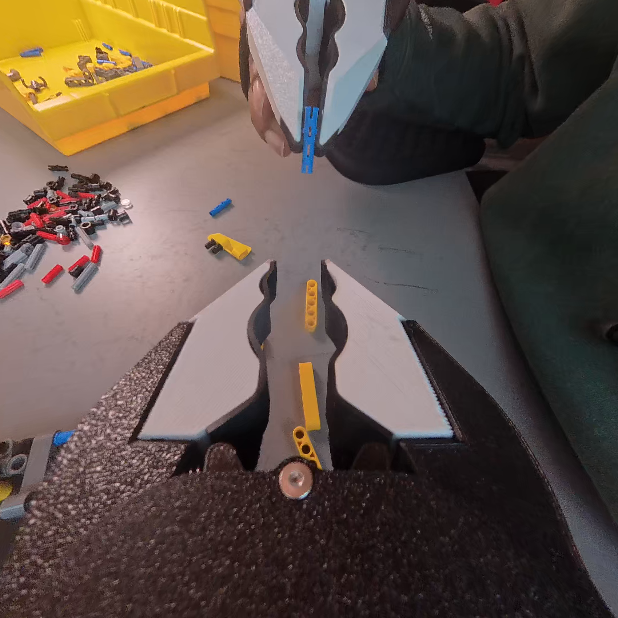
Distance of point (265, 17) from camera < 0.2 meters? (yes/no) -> yes
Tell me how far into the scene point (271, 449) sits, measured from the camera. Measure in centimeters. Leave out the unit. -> 16.7
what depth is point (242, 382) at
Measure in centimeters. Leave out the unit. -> 7.5
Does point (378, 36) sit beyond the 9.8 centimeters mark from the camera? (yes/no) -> yes
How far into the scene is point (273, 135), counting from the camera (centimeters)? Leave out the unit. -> 15.7
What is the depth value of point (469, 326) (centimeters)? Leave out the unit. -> 21.7
